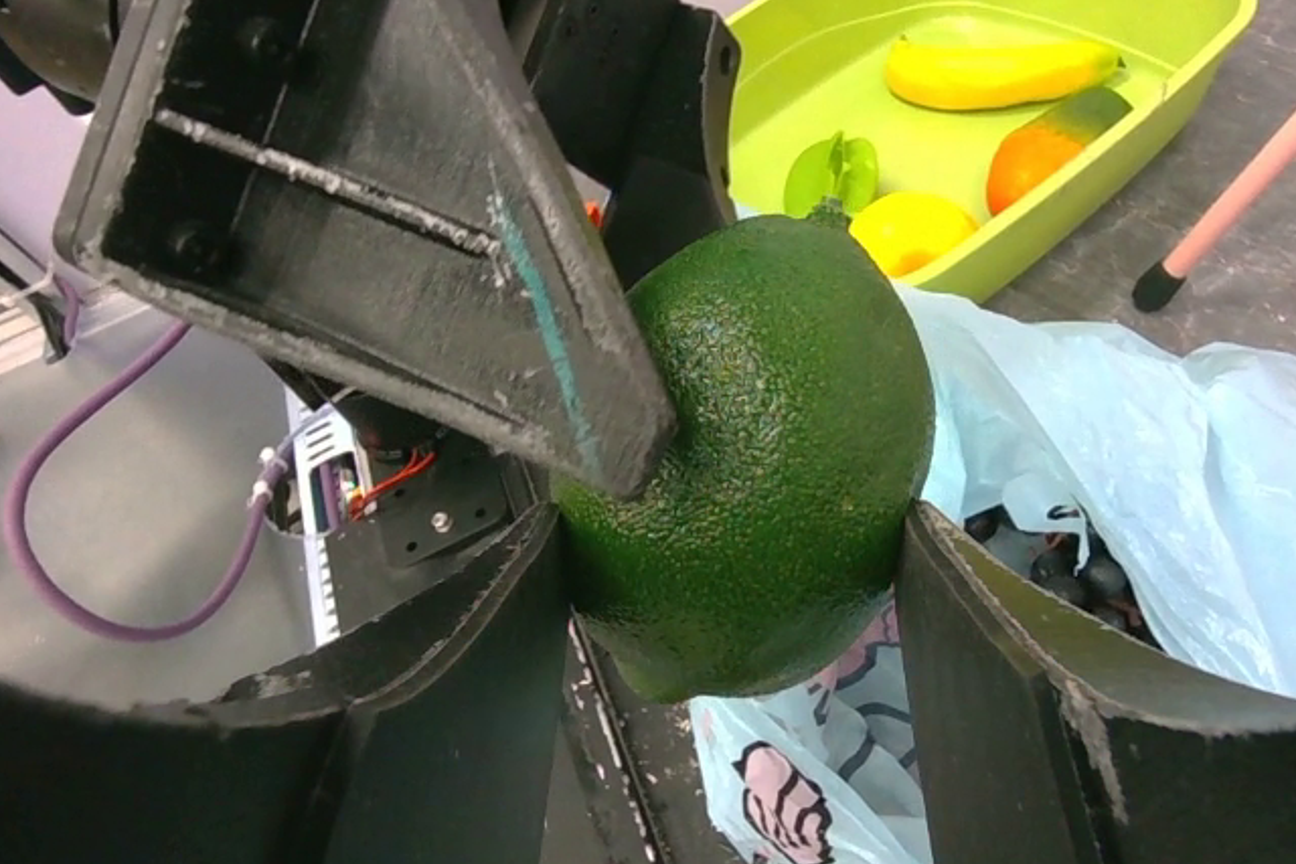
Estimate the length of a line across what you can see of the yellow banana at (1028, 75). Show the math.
Actual span ≈ 14.7 cm
Opposite edges: (885, 73), (1108, 77)
Span in pixels = √((1108 - 885)² + (77 - 73)²) = 223 px
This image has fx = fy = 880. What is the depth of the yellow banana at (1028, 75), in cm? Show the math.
Depth = focal length × actual span / span in pixels = 880 × 14.7 / 223 = 58.0 cm
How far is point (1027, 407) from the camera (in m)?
0.258
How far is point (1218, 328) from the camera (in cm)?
45.4
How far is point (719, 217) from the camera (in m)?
0.207
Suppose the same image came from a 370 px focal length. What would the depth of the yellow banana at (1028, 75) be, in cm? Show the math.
Depth = focal length × actual span / span in pixels = 370 × 14.7 / 223 = 24.4 cm
